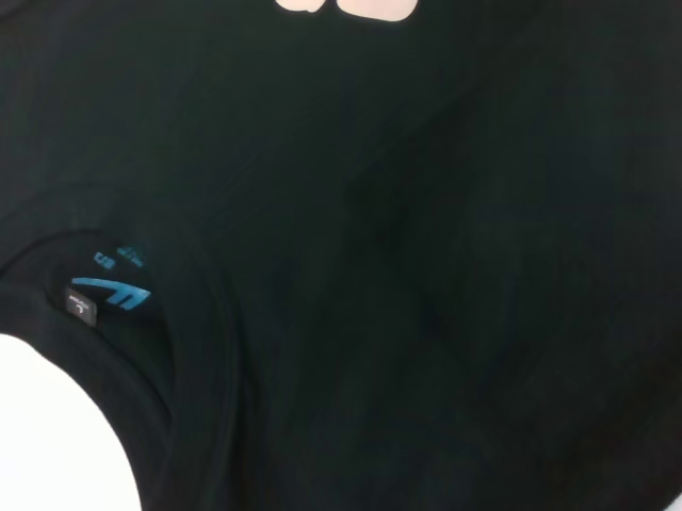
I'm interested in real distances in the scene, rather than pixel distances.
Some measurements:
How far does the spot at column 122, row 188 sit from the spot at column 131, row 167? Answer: 1.0 cm.
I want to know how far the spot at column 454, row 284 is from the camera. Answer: 22.0 cm.
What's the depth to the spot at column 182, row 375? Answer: 25.7 cm.
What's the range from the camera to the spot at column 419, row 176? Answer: 23.2 cm.
